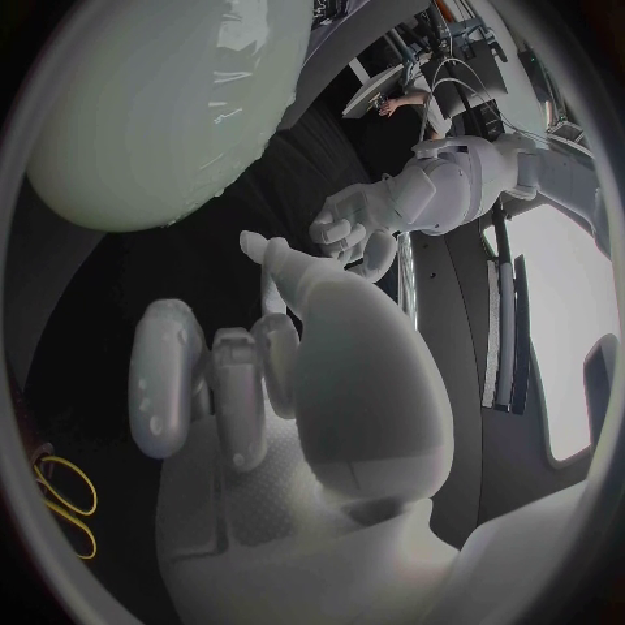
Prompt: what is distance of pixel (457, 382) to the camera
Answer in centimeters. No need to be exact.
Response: 103

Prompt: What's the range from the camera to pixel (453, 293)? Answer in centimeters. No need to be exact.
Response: 141

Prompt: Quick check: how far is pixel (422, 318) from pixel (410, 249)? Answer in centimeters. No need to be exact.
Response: 110

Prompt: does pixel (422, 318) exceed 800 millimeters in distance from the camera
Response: Yes.

